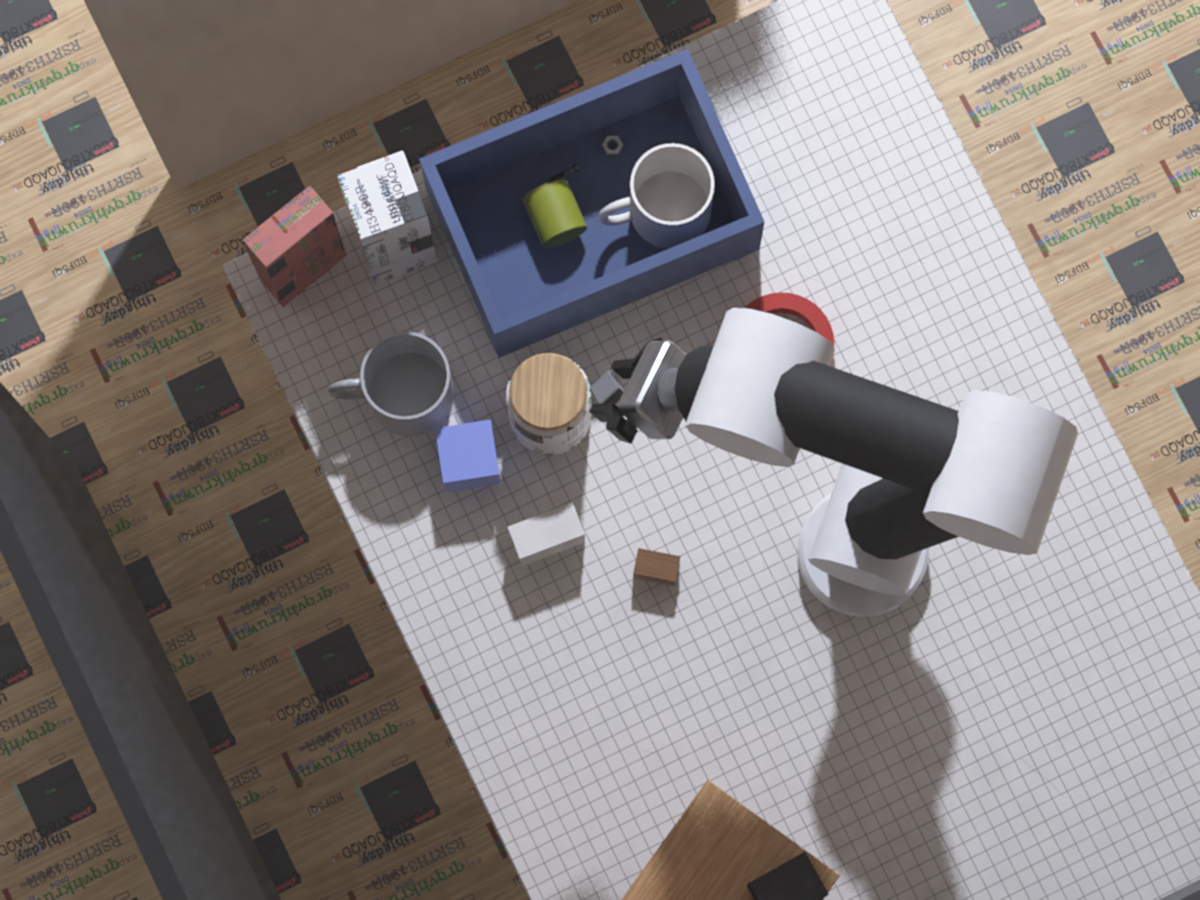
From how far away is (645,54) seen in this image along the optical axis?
430.8cm

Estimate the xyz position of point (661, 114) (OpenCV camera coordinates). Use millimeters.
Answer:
(65, -357, 3627)

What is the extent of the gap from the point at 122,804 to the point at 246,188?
4.698 feet

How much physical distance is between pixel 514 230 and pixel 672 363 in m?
0.528

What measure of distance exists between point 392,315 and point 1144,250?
112.6 cm

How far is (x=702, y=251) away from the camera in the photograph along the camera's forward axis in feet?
11.476

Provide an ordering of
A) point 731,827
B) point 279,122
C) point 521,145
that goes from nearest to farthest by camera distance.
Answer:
point 731,827
point 521,145
point 279,122

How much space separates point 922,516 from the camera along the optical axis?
10.030 feet

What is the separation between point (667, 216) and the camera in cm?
360.3

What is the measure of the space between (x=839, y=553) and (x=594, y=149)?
574mm

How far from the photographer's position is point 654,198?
3607mm

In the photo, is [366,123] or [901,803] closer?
[901,803]

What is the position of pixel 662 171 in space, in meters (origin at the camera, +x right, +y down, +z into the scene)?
(0.066, -0.295, 3.607)

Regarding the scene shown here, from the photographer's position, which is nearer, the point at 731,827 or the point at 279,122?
the point at 731,827

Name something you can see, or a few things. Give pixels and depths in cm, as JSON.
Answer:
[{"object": "block", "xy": [607, 389], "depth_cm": 317.9}, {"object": "box", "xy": [388, 217], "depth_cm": 340.6}]

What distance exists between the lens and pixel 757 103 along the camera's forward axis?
11.917ft

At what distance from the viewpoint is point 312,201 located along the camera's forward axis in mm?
3427

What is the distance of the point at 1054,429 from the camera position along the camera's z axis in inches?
113.55
